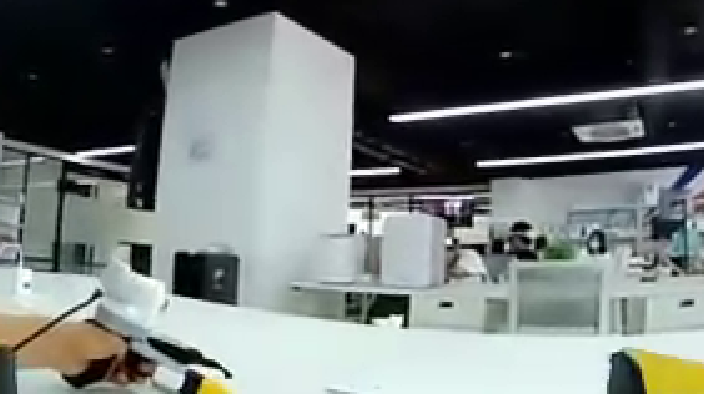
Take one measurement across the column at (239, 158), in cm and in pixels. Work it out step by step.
True size ≈ 146.0 cm
Edge pixels: (160, 152), (349, 167)
Apparent size = √((349 − 160)² + (167 − 152)²) = 190 px
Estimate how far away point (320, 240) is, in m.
3.18
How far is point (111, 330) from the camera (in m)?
0.52
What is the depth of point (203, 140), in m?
3.75
